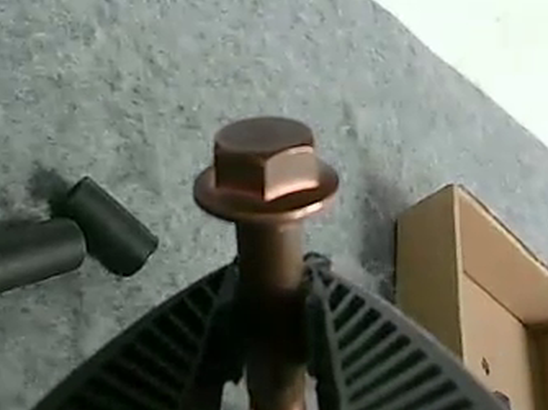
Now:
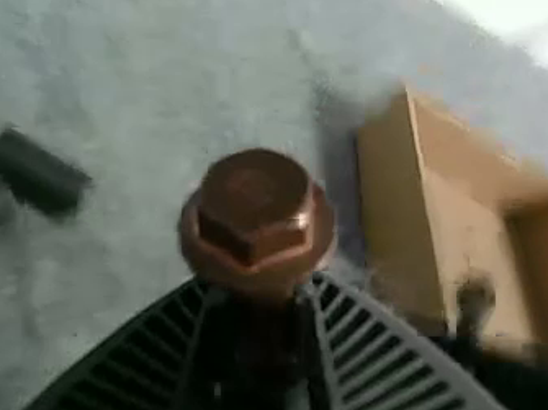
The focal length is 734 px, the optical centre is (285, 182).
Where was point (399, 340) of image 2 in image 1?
on the gripper
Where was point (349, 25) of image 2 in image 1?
[403, 117]
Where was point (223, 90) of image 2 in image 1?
hidden
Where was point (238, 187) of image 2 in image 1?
moved
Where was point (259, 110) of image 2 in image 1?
hidden
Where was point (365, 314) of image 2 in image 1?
on the gripper
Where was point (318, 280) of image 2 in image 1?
on the gripper
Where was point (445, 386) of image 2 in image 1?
on the gripper
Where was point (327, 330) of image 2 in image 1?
on the gripper
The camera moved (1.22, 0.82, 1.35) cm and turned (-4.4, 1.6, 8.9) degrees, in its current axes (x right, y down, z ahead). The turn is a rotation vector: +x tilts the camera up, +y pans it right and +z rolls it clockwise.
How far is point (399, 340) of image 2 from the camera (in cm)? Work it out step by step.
In image 1: it moves with the camera, so can't triangulate
Depth by eye ~ 10.6 cm
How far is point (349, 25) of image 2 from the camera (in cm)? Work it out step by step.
In image 1: (403, 117)
Lens distortion: small
Corrected for the turn = (403, 117) rotated by (4.4, -1.6, -8.9) degrees = (367, 44)
Disparity in y = 44 - 25 = 19 px
Pixels from centre = 44 - 182 = -138 px
Depth = (focal length * move down - pixels from centre * move ahead) / disparity = (734 * 0.82 - (-138) * 1.35) / 19 = (601.88 - (-186.3)) / 19 = 788.18 / 19 = 41.5 cm
